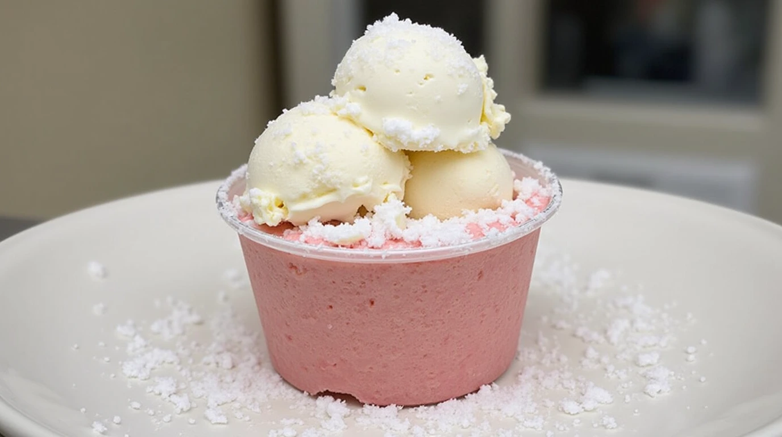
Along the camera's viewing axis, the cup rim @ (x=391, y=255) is 31 cm out.
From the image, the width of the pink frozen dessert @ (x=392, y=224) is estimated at 8 cm.
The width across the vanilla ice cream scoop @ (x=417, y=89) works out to 5 cm.
